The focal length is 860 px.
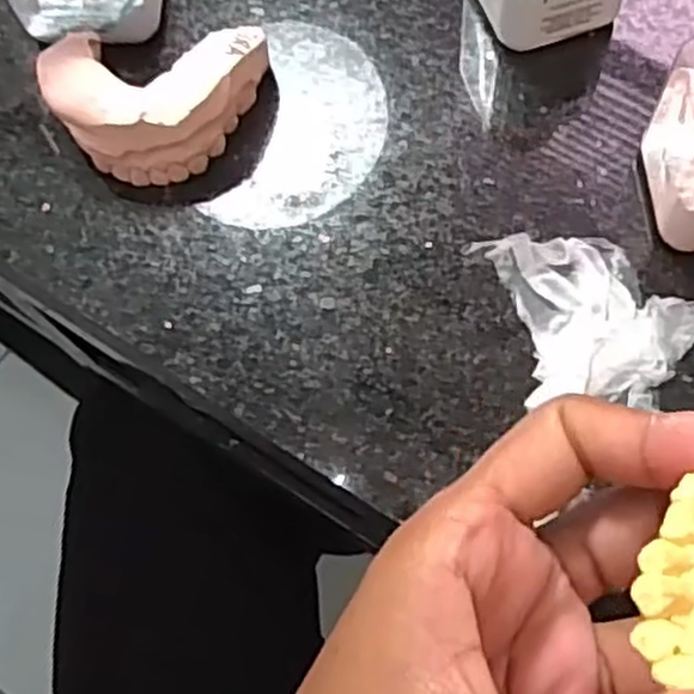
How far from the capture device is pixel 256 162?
258 mm

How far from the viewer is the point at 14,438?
44.40 inches

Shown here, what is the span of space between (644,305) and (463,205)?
5.9cm

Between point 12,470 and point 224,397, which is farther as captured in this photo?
point 12,470

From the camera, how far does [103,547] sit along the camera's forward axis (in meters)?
0.529

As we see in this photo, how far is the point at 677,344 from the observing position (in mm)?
224

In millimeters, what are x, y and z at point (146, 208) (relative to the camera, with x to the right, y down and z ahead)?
(-57, -40, 254)

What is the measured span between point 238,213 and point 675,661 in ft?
0.554

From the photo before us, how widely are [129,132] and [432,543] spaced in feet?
0.470

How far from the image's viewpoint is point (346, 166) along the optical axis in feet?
0.826

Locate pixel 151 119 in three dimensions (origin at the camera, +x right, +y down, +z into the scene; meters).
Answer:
(-0.052, -0.062, 0.237)

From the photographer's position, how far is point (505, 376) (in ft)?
0.747

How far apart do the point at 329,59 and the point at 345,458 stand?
0.126 metres

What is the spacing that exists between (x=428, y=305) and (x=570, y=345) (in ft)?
0.131

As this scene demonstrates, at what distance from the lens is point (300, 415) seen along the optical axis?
0.752ft

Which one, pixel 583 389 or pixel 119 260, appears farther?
pixel 119 260

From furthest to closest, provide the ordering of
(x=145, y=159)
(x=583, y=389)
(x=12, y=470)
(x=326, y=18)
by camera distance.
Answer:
(x=12, y=470), (x=326, y=18), (x=145, y=159), (x=583, y=389)

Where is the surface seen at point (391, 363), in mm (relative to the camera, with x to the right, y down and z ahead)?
(12, 4, 232)

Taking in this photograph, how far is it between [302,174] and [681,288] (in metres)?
0.114

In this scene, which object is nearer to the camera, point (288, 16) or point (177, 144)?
point (177, 144)

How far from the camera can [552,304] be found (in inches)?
9.11

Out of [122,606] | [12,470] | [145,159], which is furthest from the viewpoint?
[12,470]

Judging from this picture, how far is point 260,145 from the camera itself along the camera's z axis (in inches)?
10.20
